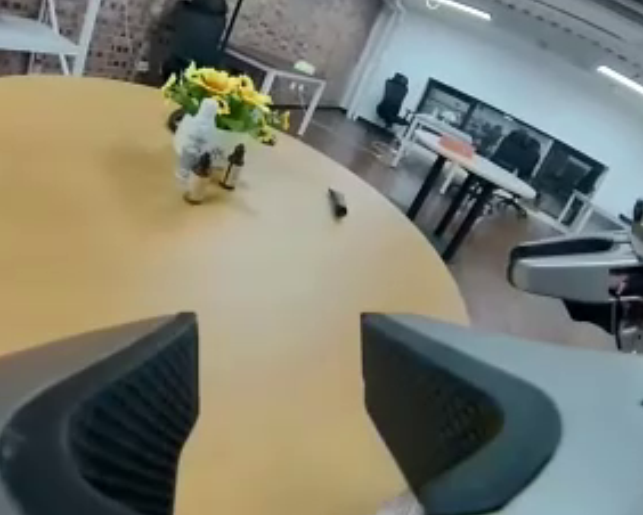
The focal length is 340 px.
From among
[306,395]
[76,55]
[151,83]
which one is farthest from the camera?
[151,83]

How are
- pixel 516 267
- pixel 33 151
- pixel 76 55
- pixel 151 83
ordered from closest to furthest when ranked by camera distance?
pixel 516 267 → pixel 33 151 → pixel 76 55 → pixel 151 83

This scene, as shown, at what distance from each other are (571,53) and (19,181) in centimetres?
644.8

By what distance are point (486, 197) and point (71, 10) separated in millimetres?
3160

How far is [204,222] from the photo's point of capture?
1.554 feet

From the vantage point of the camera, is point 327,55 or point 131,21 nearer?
point 131,21

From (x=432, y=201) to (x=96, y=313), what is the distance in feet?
12.797

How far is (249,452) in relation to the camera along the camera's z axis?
0.903ft

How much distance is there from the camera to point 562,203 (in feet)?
17.701

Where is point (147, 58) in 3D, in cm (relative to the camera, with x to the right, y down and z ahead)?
(-139.2, -151.8, 218.1)

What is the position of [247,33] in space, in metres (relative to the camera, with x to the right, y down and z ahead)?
(-0.737, -2.268, 2.943)

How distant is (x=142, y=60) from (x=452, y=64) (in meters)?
4.994

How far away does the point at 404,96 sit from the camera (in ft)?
17.489

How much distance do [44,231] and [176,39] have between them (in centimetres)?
239.6

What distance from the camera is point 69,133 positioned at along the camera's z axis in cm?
46.2

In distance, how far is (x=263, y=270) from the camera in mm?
457

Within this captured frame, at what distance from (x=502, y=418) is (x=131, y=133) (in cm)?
68.8

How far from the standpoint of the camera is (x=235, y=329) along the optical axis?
36.3cm

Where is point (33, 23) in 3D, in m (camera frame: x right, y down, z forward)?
(-1.616, -1.180, 1.201)

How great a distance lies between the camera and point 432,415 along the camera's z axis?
83 millimetres

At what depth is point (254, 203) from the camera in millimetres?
581

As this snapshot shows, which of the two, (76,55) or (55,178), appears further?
(76,55)

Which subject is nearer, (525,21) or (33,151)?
(33,151)
